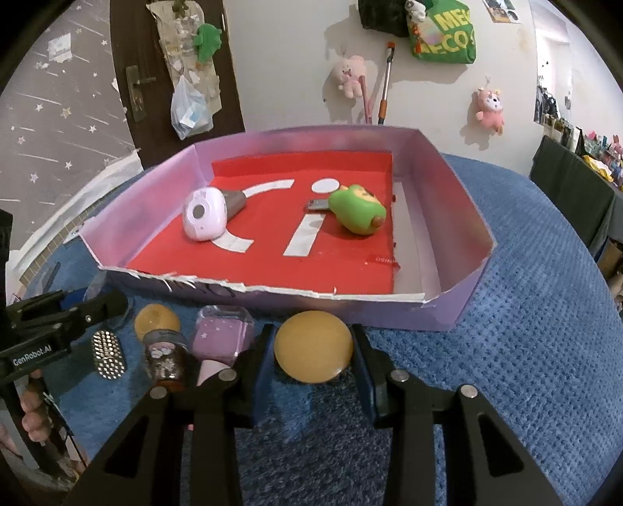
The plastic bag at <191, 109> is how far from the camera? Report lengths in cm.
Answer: Its depth is about 73.2 cm.
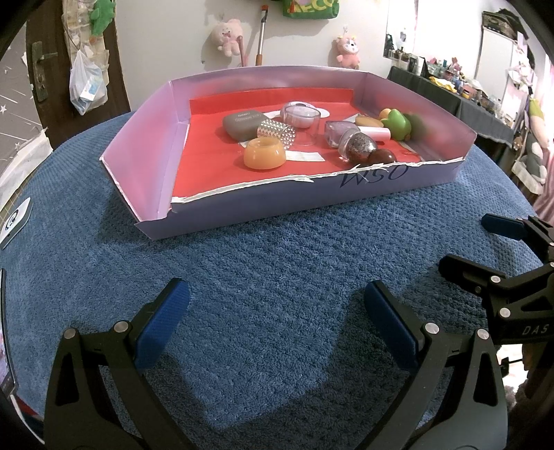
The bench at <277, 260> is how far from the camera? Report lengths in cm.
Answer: Its depth is about 12.3 cm.
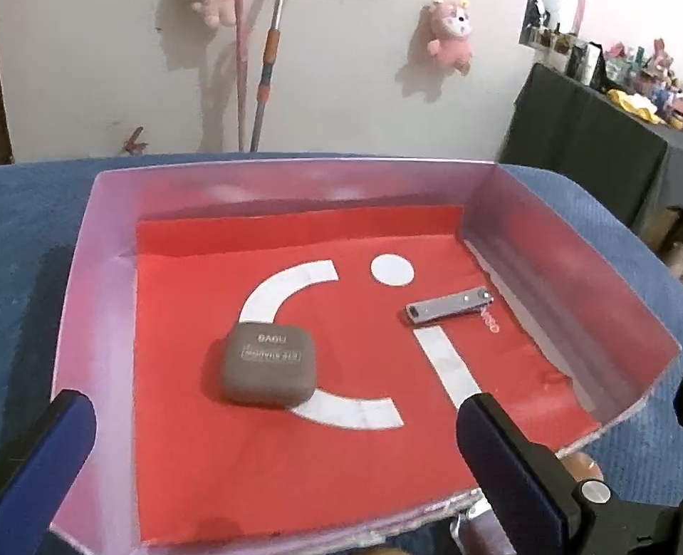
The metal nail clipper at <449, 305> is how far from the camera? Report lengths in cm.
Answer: Its depth is about 29.1 cm.
